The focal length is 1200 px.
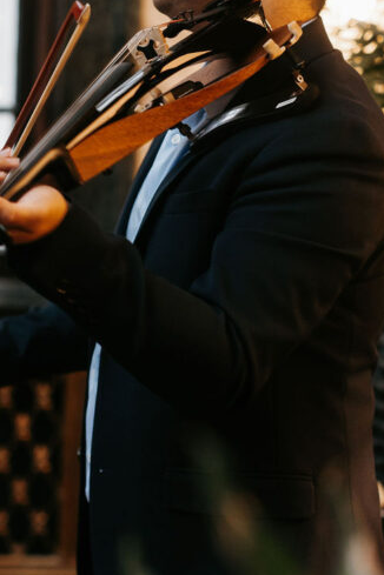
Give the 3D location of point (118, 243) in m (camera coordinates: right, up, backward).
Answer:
(-0.06, 0.04, -1.02)

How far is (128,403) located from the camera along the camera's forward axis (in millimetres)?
1339

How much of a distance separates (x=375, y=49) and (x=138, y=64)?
1965 millimetres

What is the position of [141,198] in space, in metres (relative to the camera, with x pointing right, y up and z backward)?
(-0.06, 0.11, -1.50)

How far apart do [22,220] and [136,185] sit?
1.97ft

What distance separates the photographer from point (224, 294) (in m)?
1.11

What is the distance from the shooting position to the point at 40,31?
3706 millimetres

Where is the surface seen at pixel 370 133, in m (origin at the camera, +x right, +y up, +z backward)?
(0.18, 0.16, -1.23)

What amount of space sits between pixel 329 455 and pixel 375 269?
204 millimetres

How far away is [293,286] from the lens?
3.69 feet

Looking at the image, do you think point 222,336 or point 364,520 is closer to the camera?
point 222,336

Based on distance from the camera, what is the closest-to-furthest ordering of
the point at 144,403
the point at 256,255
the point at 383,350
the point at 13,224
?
the point at 13,224, the point at 256,255, the point at 144,403, the point at 383,350

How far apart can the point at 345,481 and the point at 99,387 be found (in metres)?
0.30

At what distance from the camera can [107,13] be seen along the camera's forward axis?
11.5 feet

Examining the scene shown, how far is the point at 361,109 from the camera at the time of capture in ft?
4.10

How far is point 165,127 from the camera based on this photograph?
43.2 inches

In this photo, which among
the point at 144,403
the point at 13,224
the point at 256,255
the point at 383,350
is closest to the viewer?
the point at 13,224

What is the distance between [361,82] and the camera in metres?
1.32

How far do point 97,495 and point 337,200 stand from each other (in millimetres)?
454

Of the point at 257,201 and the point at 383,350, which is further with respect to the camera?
the point at 383,350

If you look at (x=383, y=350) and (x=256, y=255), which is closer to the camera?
(x=256, y=255)

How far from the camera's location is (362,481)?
1338mm

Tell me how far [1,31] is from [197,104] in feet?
9.27
